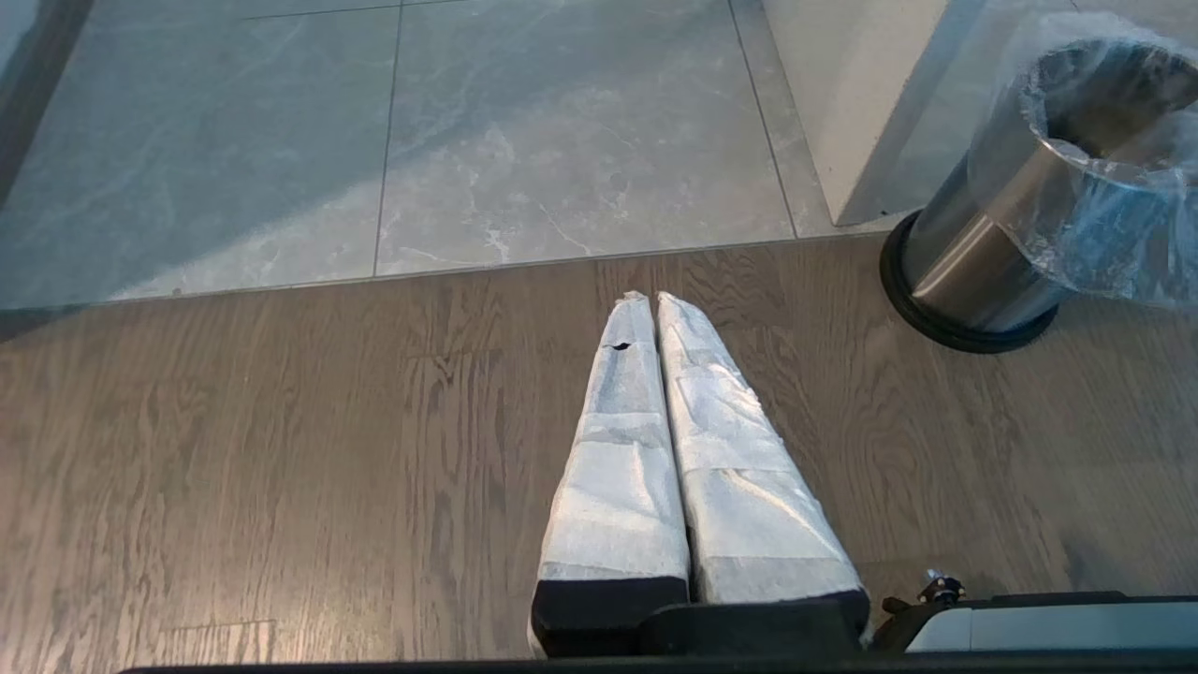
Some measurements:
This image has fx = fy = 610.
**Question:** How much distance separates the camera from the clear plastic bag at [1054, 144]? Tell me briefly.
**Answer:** 53.8 cm from the camera.

